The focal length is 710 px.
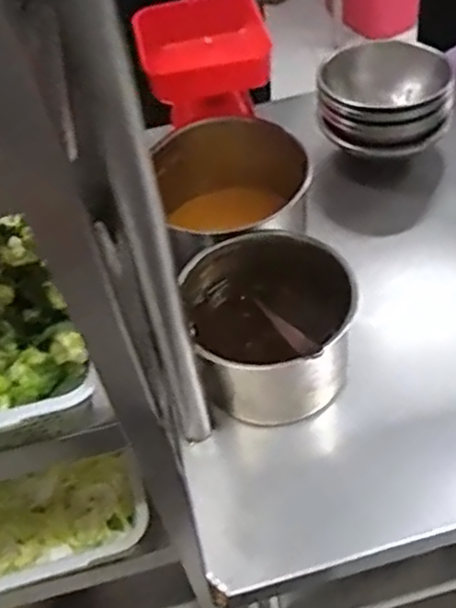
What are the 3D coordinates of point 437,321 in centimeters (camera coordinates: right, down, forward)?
(25.6, 2.1, 84.9)

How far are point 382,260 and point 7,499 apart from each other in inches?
24.19

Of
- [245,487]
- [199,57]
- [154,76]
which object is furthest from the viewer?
[199,57]

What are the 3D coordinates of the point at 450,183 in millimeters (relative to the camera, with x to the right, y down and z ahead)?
(295, -159, 921)

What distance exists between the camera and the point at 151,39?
88.8 centimetres

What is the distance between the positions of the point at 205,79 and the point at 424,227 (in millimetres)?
325

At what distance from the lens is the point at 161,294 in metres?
0.599

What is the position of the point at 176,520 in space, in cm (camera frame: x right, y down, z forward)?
(-6.8, 29.1, 95.0)

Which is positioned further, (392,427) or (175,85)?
(175,85)

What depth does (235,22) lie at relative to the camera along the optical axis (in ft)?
2.960

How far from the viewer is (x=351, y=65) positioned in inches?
37.05

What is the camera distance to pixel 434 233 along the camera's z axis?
88.5 cm

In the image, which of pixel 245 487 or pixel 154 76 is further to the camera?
pixel 154 76

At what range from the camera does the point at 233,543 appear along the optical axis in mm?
685

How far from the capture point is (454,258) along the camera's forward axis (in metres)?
0.880

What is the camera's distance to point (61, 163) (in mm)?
664

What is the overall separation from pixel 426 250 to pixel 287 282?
0.213m

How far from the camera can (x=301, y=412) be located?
704 millimetres

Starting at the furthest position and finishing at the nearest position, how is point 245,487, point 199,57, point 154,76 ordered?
point 199,57, point 154,76, point 245,487

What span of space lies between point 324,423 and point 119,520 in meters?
0.407

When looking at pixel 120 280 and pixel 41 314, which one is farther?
pixel 120 280

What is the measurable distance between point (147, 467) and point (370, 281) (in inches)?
14.80

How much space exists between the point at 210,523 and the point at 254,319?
0.681ft
